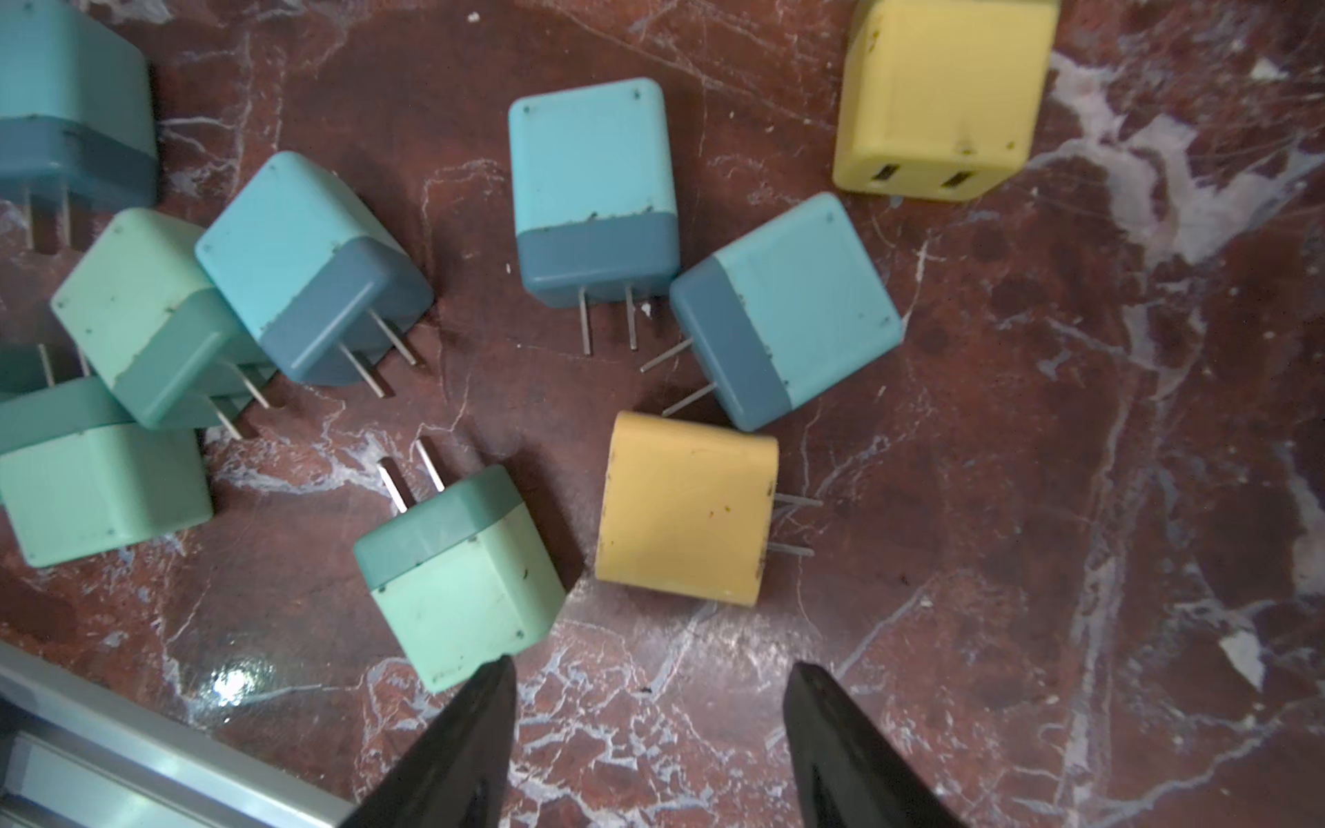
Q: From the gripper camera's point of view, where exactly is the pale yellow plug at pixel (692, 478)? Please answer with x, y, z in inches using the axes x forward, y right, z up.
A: [4.6, 0.5, -0.6]
